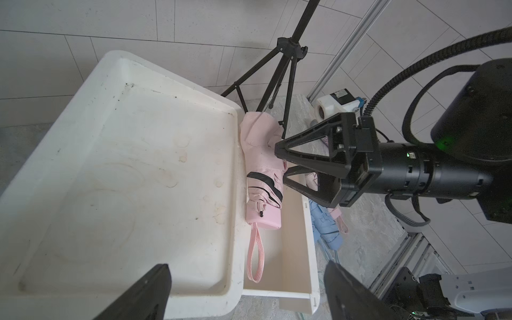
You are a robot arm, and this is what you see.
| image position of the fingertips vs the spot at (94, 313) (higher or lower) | higher |
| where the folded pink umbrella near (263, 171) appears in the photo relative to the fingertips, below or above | above |
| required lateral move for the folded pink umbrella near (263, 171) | right |
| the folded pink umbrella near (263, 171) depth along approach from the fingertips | 15cm |
